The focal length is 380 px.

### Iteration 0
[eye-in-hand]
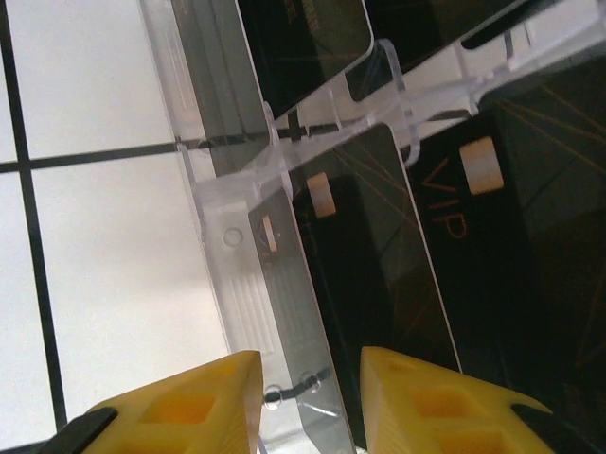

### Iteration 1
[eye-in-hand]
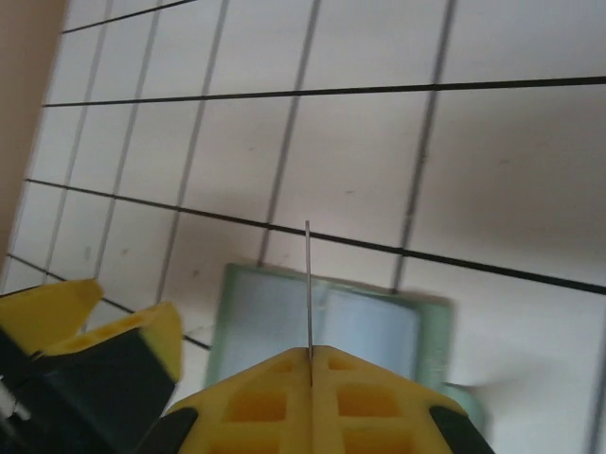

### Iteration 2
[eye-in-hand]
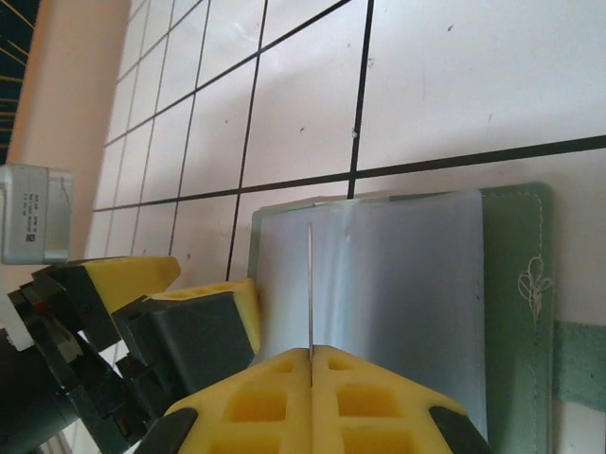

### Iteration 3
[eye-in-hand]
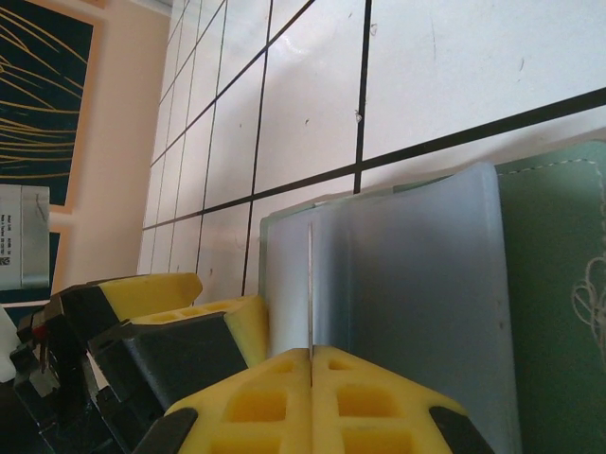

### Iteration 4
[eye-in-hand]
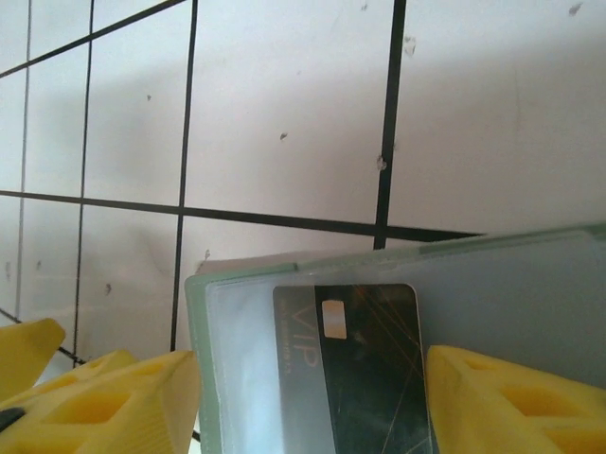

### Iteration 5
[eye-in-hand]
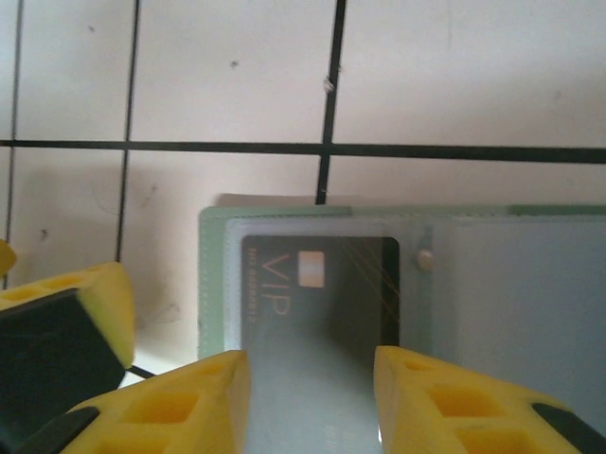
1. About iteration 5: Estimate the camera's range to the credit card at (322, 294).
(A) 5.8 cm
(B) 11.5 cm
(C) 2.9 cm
B
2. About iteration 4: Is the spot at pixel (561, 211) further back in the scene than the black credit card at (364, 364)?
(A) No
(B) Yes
A
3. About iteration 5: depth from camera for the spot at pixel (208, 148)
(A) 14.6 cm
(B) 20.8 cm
A
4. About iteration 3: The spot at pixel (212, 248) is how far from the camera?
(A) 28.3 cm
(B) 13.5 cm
A
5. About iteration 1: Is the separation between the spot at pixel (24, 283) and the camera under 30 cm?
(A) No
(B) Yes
A
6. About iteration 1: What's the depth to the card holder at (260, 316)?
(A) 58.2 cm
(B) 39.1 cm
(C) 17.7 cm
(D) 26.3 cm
D
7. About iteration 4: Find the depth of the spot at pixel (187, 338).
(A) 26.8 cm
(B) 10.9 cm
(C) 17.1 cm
C
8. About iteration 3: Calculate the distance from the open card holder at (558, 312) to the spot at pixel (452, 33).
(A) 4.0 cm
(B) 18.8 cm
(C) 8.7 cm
C
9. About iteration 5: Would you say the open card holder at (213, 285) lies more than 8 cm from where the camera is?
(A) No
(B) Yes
B
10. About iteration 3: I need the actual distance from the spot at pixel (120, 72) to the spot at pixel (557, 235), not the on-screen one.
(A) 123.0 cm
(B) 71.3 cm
B
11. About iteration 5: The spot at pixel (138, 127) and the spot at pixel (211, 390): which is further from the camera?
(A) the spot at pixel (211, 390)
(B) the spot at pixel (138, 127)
B
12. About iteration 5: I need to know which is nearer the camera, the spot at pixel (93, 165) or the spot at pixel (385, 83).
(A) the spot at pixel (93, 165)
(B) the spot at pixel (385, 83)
B
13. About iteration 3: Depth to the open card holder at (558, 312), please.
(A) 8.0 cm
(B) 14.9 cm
A
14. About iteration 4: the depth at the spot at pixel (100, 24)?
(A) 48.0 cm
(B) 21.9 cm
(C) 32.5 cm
B
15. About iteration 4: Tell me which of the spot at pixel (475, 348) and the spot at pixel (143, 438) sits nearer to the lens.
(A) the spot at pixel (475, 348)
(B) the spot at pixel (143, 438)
B
